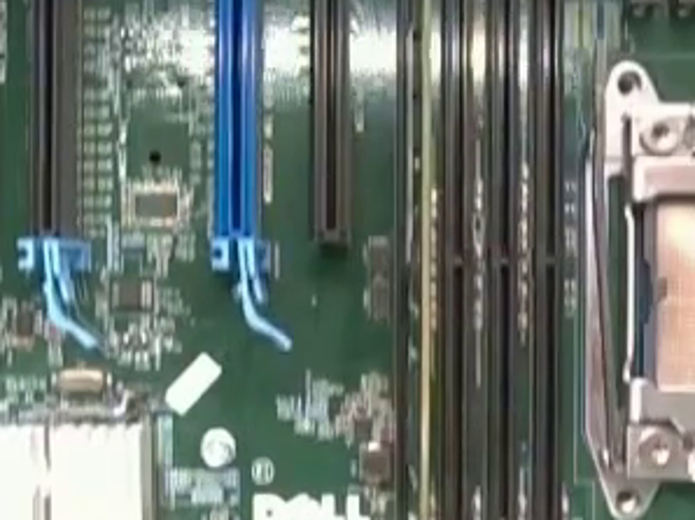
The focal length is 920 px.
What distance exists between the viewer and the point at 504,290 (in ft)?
0.675

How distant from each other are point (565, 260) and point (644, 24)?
0.057 meters

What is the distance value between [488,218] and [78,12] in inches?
4.09

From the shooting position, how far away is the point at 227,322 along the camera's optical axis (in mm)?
209

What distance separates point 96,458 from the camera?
19.9cm

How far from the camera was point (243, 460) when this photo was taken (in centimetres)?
20.7

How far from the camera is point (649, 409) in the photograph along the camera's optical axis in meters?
0.200

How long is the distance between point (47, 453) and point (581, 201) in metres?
0.131

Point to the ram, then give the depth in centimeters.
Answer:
(430,215), 20.7 centimeters

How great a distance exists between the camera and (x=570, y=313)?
0.207 meters

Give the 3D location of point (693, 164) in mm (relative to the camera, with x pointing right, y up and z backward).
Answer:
(77, 21, -204)

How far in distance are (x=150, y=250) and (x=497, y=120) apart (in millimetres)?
84

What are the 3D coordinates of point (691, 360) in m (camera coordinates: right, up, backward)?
(0.077, -0.023, -0.204)

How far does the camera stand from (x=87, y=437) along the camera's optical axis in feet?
0.658

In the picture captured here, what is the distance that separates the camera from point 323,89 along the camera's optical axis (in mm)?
209
